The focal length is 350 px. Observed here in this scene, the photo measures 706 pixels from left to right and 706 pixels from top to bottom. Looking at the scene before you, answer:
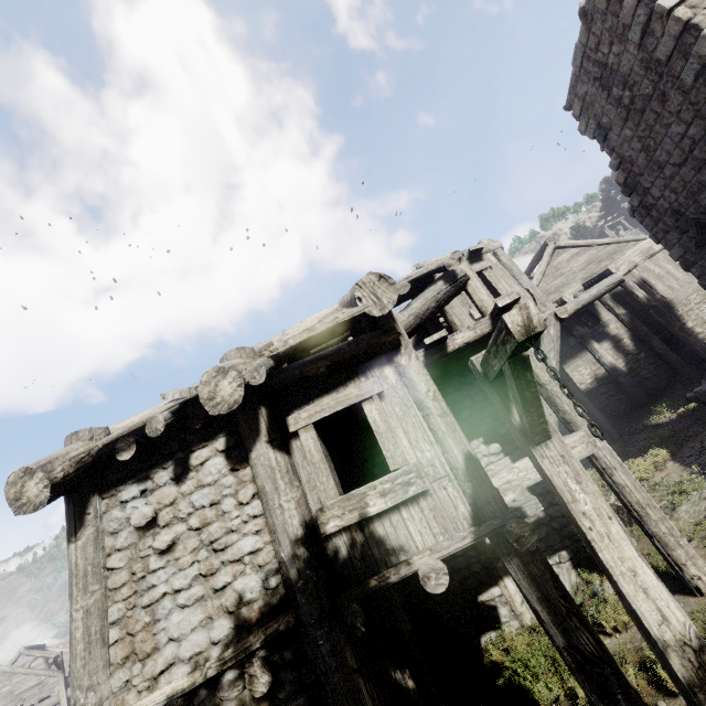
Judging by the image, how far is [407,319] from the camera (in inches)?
294

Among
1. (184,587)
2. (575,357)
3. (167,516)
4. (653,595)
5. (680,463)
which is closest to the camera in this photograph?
(653,595)

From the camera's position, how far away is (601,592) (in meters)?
6.41

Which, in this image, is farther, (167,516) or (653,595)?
(167,516)

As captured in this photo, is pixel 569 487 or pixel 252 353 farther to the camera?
pixel 252 353

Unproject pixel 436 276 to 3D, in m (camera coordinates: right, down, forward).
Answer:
(2.40, -2.21, 10.19)

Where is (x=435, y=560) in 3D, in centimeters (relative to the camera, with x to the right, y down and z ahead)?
(88, 223, 379)

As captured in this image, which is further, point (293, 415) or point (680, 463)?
point (680, 463)

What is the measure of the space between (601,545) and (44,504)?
18.6 feet

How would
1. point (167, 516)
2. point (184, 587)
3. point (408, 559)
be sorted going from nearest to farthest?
1. point (408, 559)
2. point (184, 587)
3. point (167, 516)

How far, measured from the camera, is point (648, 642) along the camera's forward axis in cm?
267

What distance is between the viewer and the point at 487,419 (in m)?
8.77

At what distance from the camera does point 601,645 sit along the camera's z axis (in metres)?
3.42

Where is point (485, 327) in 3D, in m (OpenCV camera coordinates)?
(2.73, -0.53, 7.25)

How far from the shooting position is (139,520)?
14.5 ft

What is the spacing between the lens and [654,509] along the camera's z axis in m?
5.74

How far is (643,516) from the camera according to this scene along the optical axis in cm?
576

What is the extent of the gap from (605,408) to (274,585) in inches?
648

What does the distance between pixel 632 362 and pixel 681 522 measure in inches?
431

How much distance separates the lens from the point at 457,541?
385 cm

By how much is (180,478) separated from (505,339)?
4419 millimetres

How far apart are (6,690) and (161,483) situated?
3505cm

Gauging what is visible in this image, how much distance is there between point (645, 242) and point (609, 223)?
34702mm
